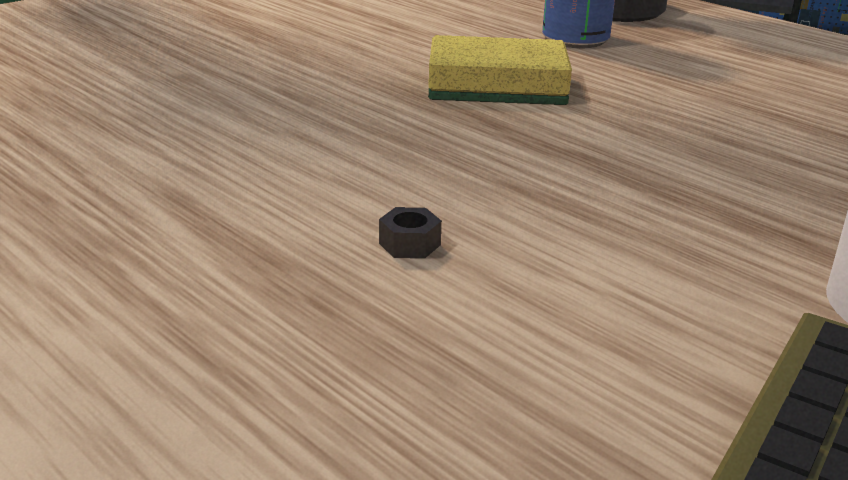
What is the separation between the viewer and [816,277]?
436 millimetres

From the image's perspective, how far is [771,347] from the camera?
38.6cm

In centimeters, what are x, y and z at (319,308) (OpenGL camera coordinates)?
(-4.4, -2.9, -40.3)

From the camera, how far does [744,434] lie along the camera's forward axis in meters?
0.317

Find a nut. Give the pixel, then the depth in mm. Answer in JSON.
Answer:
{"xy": [410, 232], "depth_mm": 435}

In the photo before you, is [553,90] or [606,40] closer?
[553,90]

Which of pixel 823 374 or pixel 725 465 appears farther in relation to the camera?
pixel 823 374

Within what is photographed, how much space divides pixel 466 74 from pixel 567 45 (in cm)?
14.7

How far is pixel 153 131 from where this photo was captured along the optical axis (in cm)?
56.4

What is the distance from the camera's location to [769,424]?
322mm

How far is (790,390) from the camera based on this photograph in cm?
33.4

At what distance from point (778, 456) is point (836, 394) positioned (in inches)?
1.78

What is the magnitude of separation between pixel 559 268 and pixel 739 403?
0.111 m

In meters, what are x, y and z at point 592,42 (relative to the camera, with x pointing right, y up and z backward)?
(0.128, 0.151, -0.722)

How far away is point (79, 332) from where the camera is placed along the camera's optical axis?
1.255 ft

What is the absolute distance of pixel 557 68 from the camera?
608 mm

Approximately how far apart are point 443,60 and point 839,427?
367 millimetres

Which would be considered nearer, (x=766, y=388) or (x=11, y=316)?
(x=766, y=388)
